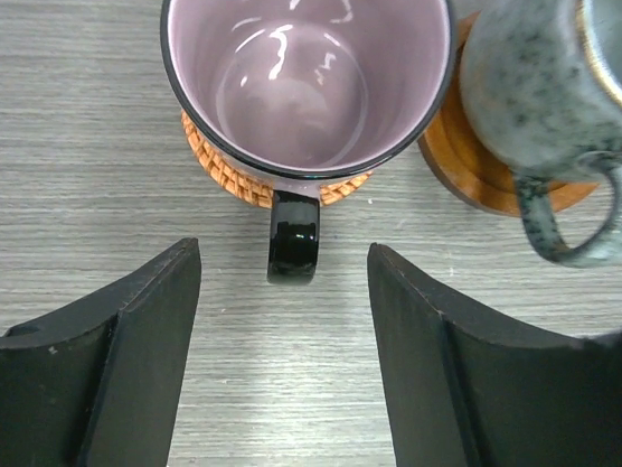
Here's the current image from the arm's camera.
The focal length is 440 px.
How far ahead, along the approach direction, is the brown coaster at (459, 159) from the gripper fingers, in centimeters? 7.1 centimeters
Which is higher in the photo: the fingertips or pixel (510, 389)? the fingertips
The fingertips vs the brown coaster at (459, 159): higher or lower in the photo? lower
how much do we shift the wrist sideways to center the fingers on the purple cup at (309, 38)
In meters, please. right: 0.011 meters
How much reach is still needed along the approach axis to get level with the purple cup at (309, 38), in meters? 0.092 meters
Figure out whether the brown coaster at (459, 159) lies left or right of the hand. right
